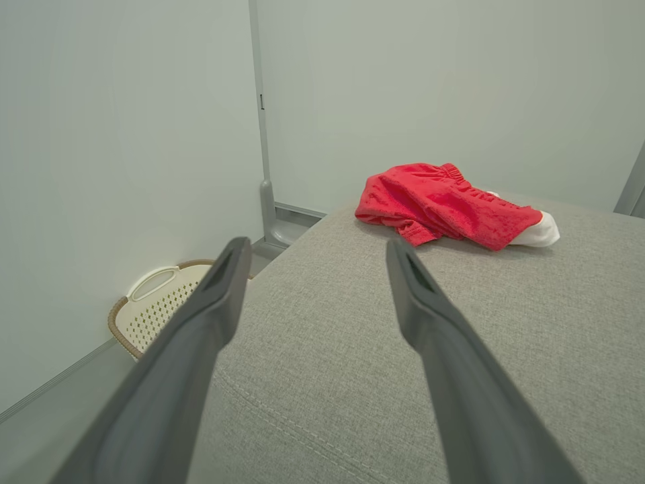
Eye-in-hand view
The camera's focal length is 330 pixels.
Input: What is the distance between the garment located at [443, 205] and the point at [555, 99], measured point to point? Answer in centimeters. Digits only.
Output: 54.3
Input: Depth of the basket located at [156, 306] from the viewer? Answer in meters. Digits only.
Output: 0.636
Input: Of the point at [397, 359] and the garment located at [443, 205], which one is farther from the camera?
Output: garment located at [443, 205]
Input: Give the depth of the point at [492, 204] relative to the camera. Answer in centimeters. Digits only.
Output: 34.4
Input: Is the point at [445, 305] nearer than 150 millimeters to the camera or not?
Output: Yes.
